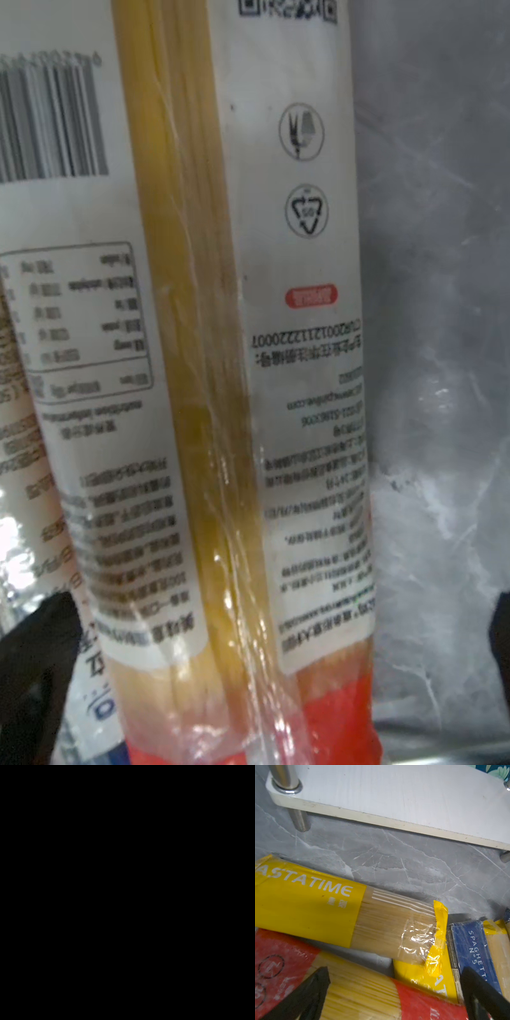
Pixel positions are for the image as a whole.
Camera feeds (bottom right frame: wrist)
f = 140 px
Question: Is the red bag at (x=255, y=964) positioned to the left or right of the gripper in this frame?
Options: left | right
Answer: left

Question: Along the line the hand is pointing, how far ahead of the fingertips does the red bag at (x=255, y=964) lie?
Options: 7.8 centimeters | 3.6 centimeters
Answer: 3.6 centimeters

